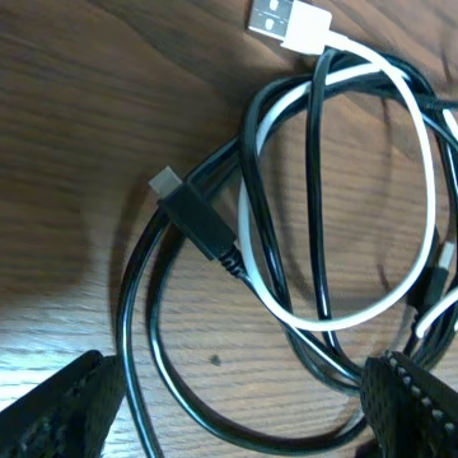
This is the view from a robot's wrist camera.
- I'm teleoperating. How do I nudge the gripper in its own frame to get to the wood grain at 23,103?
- 5.5 cm left; 5.5 cm up; 3.6 cm forward
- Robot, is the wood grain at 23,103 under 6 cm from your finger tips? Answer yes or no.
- no
